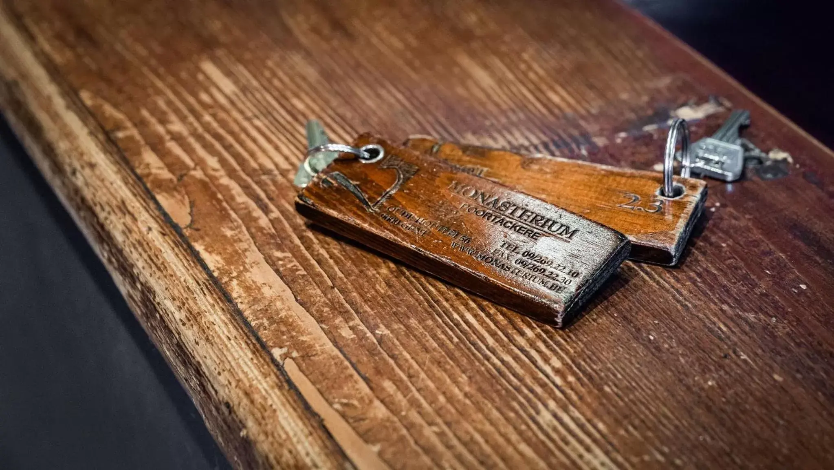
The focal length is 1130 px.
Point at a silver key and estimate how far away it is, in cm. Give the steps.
Position in the image: (722, 150)
Edge pixels: (706, 175), (746, 110)
Span in pixels = √((746 - 706)² + (175 - 110)²) = 76 px
True span ≈ 2.9 cm
Depth = focal length · true span / span in pixels = 1130 · 2.9 / 76 = 43.1 cm
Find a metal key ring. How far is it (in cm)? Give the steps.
Position in the image: (670, 155)
Edge pixels: (669, 197), (681, 119)
Span in pixels = √((681 - 669)² + (197 - 119)²) = 79 px
True span ≈ 2.8 cm
Depth = focal length · true span / span in pixels = 1130 · 2.8 / 79 = 40.1 cm
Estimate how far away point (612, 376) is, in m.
0.361
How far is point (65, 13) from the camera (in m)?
0.535
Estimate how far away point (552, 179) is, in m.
0.410
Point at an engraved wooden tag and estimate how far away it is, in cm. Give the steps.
Position in the image: (465, 229)
Edge pixels: (313, 179), (606, 277)
Span in pixels = √((606 - 313)² + (277 - 179)²) = 309 px
True span ≈ 10.5 cm
Depth = focal length · true span / span in pixels = 1130 · 10.5 / 309 = 38.4 cm
